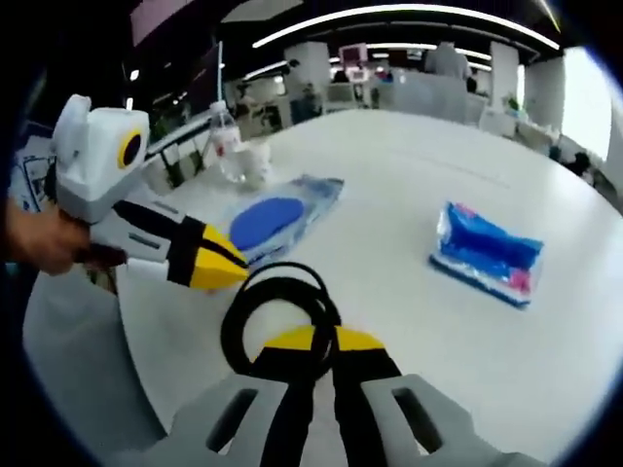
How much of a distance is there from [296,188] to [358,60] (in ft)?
11.288

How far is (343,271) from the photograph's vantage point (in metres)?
0.201

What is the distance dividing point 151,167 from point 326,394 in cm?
172.7

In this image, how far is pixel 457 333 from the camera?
0.132 meters

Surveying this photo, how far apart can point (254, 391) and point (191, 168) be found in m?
2.226

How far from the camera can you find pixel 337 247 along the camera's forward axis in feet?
0.743

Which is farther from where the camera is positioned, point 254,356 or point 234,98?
point 234,98

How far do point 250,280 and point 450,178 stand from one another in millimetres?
357

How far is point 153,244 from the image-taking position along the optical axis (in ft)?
0.358

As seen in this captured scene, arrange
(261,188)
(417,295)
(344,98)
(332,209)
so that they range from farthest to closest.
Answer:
(344,98) > (261,188) > (332,209) > (417,295)

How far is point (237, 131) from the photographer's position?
353 mm

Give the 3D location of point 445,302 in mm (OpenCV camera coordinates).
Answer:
(113, 60, 156)

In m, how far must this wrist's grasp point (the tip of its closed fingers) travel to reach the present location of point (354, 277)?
0.072

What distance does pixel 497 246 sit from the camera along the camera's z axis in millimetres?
158

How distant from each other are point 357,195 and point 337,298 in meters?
0.171

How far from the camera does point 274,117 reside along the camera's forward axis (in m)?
3.727

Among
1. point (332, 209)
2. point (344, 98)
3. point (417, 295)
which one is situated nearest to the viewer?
point (417, 295)

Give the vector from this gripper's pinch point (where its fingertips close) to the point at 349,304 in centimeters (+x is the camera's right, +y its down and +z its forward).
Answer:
(1.4, 0.4, 4.6)

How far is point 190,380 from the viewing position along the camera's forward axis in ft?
0.409

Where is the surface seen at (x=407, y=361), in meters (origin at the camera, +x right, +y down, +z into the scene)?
(0.066, 0.095, 0.127)

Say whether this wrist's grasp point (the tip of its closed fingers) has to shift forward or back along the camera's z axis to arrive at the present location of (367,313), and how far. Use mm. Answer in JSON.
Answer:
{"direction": "forward", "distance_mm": 36}

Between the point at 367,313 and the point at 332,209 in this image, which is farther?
the point at 332,209

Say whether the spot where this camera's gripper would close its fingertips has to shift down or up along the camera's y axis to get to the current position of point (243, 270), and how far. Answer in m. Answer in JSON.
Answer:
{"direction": "up", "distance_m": 0.028}

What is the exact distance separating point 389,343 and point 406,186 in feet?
0.804

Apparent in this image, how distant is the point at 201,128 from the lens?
1.574ft

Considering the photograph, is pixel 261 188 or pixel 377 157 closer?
pixel 261 188

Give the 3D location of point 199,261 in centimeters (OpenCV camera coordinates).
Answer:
(-8.5, 1.7, 12.6)
